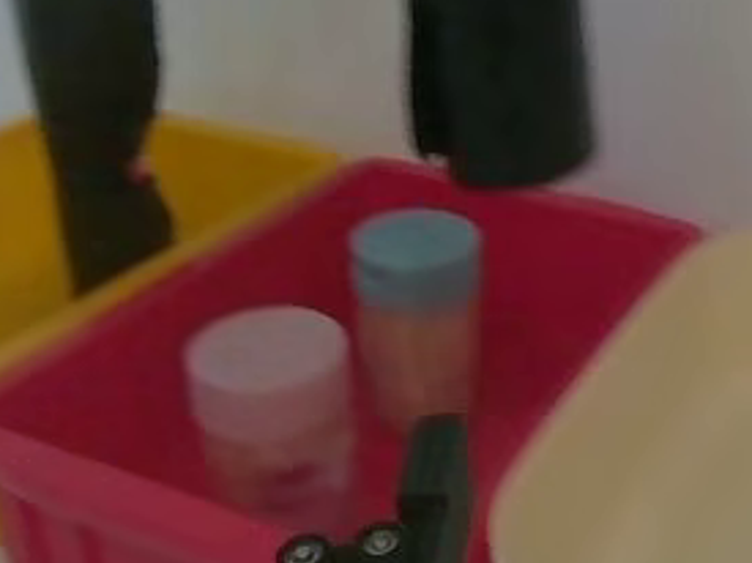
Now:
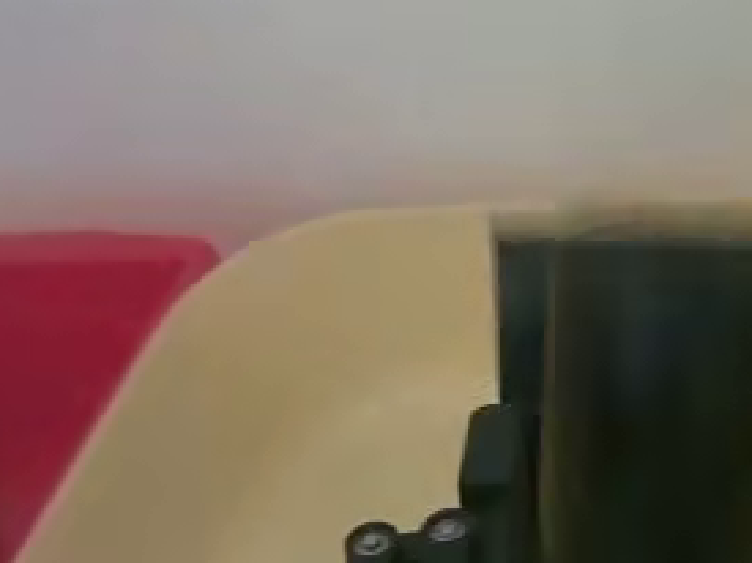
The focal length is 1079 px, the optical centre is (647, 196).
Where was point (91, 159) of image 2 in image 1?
hidden
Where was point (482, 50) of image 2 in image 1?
out of view
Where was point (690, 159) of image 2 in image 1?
out of view
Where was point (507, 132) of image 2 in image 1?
out of view
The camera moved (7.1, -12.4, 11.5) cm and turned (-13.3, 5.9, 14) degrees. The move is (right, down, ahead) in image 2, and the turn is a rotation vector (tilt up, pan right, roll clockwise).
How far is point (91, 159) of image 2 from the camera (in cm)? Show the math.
Same point in image 1: hidden, so can't triangulate
Depth by eye ≈ 42.8 cm
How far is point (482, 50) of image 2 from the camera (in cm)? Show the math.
Same point in image 1: out of view, so can't triangulate
Depth by eye ≈ 36.2 cm
